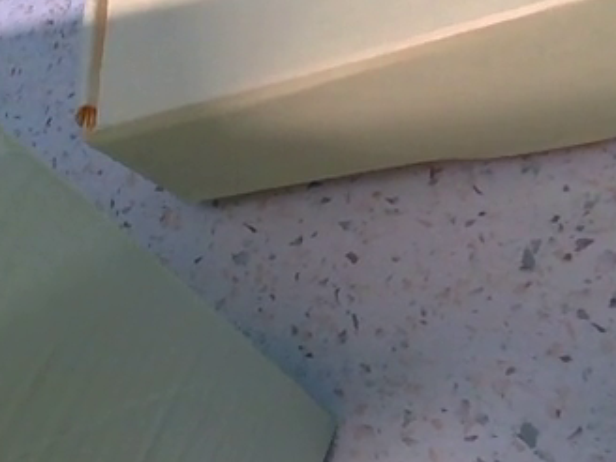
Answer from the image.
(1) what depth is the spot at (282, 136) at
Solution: 14.0 cm
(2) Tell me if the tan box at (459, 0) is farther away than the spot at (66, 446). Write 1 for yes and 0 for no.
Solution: 1
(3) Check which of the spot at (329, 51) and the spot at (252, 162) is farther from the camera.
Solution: the spot at (252, 162)
